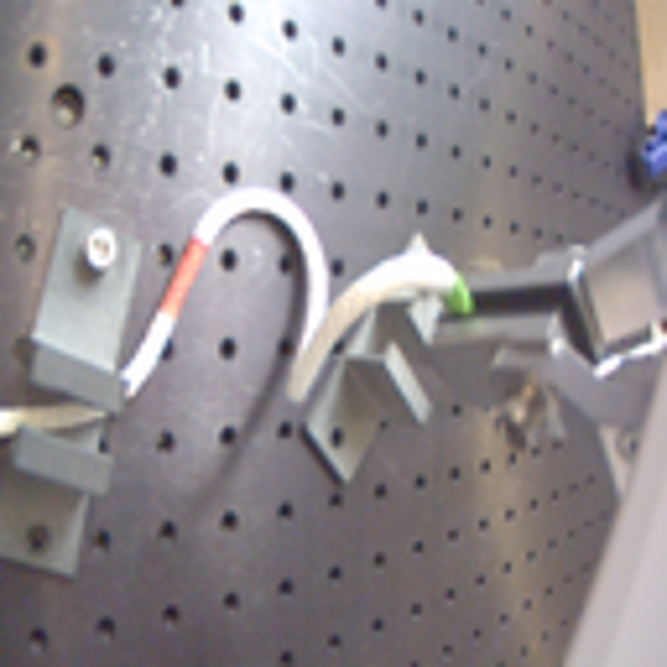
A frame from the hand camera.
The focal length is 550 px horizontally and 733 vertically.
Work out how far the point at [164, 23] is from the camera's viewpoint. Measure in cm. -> Roughly 18.1 cm from the viewpoint.
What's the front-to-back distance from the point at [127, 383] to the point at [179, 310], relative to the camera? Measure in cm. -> Roughly 3.8 cm farther from the camera.
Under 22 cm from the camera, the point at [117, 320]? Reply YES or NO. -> YES
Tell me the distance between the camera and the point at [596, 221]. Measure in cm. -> The point at [596, 221] sits about 36.3 cm away.
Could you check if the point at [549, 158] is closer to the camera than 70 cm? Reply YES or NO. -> YES
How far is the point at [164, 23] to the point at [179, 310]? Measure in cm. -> Roughly 8.0 cm.
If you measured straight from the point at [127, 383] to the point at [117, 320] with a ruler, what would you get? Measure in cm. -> About 2.7 cm apart.
